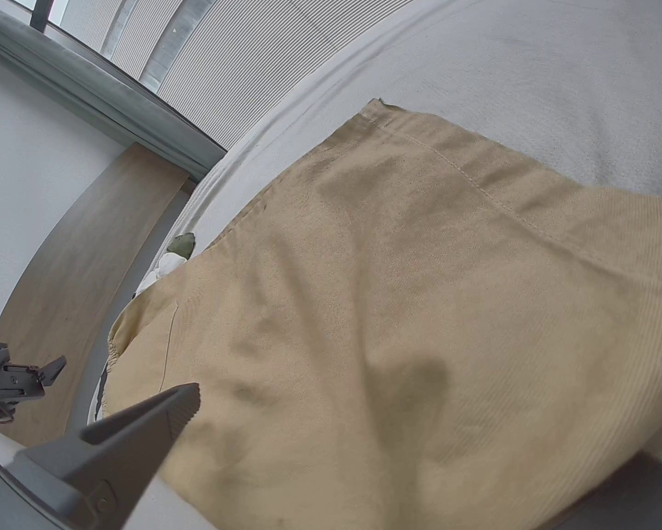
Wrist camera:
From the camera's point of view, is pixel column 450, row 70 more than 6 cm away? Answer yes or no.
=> yes
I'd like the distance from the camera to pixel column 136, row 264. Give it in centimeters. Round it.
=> The depth is 85 cm.
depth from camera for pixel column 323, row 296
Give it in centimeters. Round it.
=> That's 10 cm.
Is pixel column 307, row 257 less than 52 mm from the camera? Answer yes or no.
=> no
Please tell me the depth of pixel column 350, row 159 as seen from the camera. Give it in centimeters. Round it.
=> Roughly 16 cm.
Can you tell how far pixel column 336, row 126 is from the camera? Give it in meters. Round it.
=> 0.23 m.
